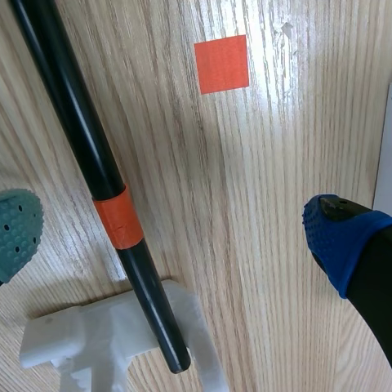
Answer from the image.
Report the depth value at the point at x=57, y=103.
97 millimetres
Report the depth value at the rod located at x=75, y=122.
99 millimetres
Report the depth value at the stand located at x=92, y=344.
148 millimetres
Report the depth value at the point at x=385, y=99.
147 millimetres
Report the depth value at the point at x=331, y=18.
123 millimetres
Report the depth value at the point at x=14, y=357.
178 millimetres
